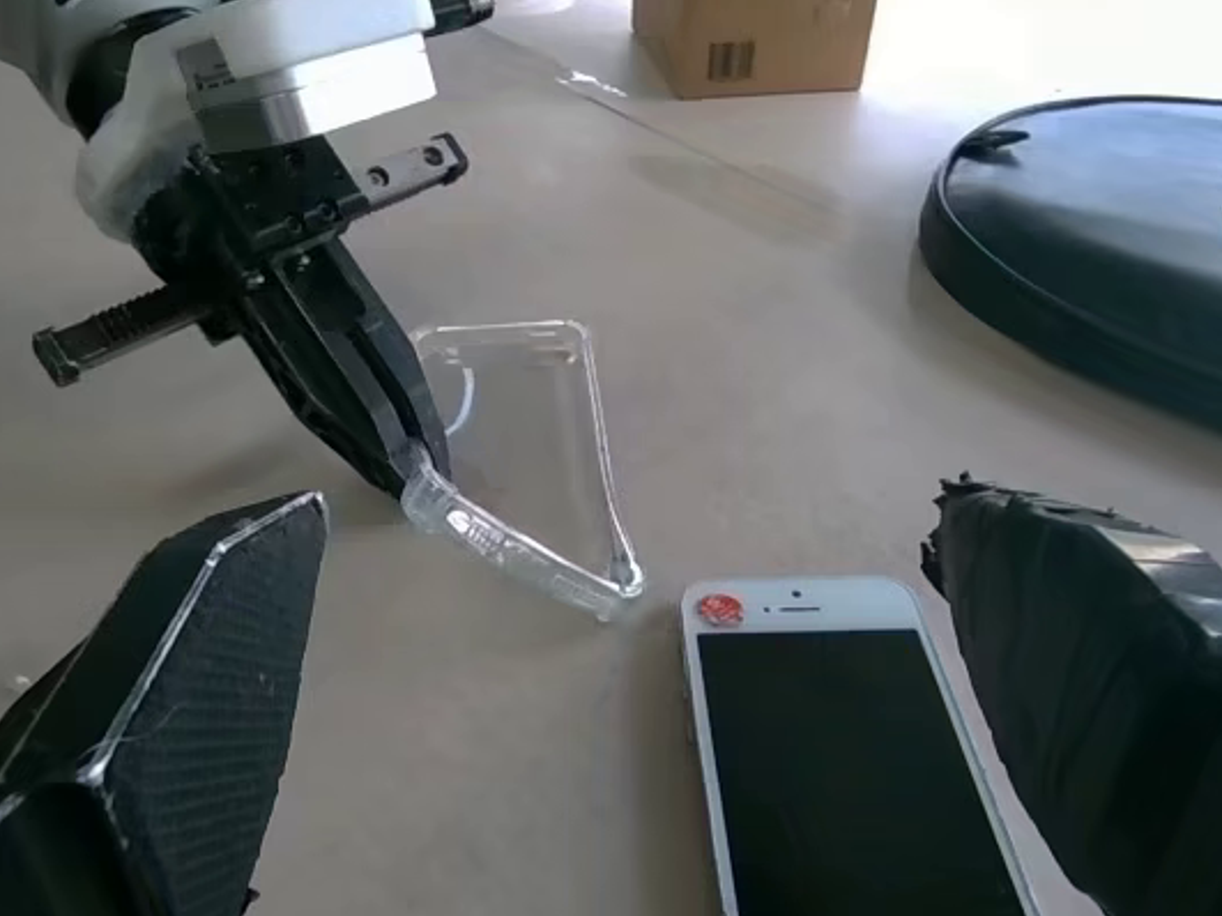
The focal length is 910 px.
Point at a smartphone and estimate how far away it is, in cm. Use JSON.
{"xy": [868, 797], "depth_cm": 18.0}
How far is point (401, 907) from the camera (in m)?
0.167
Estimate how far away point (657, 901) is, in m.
0.168
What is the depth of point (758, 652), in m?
0.208
